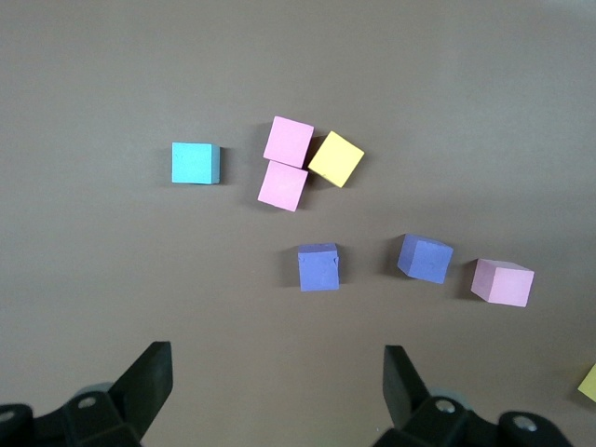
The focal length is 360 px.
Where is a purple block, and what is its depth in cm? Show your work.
Position in the image: (284, 181)
Edges: (276, 205), (289, 165)
Size in pixels = √((289 - 276)² + (205 - 165)²) = 42 px
Actual size ≈ 6.3 cm
Depth = focal length × actual size / size in pixels = 360 × 6.3 / 42 = 54.0 cm
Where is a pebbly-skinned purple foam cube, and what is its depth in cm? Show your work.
Position in the image: (425, 256)
Edges: (400, 251), (447, 266)
Size in pixels = √((447 - 400)² + (266 - 251)²) = 49 px
Actual size ≈ 7.7 cm
Depth = focal length × actual size / size in pixels = 360 × 7.7 / 49 = 56.6 cm
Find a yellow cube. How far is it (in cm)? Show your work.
Position in the image: (333, 162)
Edges: (324, 177), (347, 141)
Size in pixels = √((347 - 324)² + (177 - 141)²) = 43 px
Actual size ≈ 6.3 cm
Depth = focal length × actual size / size in pixels = 360 × 6.3 / 43 = 52.7 cm
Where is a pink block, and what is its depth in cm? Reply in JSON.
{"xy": [501, 283], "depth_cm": 56.6}
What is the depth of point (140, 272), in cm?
62.1
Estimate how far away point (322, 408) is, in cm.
66.0
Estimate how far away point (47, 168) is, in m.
0.59
